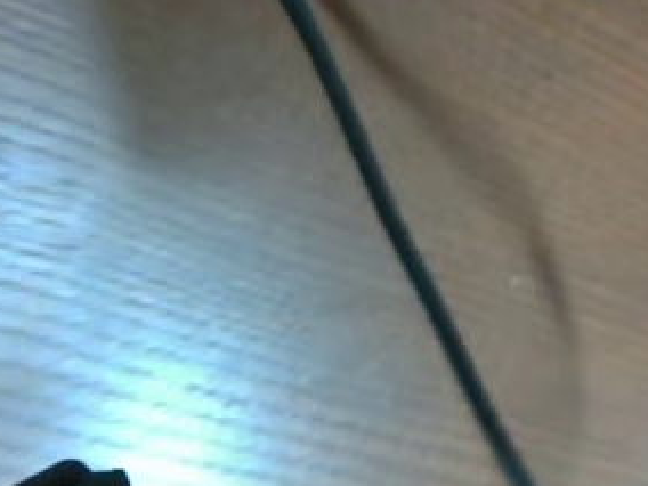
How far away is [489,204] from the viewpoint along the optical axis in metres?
0.195

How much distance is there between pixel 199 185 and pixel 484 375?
97 millimetres

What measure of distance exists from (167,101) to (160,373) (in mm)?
68

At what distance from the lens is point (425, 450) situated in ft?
0.720

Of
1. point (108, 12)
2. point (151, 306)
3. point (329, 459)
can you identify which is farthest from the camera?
point (329, 459)

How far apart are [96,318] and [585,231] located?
0.130 meters

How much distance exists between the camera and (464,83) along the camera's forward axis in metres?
0.183

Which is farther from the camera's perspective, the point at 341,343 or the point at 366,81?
the point at 341,343

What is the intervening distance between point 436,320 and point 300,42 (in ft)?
0.272

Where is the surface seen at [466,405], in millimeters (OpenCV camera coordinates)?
(43, 48, 216)

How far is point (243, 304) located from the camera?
19.4cm

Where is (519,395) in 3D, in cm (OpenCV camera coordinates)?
(5.9, 4.6, 21.8)

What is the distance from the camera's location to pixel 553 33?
18.2cm

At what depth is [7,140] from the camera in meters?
0.173

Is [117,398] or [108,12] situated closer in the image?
[108,12]

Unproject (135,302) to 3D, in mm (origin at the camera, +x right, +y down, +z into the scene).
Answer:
(-44, 14, 189)

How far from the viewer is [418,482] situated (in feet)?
0.732

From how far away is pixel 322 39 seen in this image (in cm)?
17.4

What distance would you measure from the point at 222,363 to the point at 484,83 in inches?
3.87

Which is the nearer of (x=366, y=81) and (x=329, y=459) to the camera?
(x=366, y=81)

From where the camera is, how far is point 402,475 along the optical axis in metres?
0.221

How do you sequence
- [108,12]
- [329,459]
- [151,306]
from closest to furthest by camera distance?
[108,12] → [151,306] → [329,459]

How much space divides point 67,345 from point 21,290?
0.055 feet
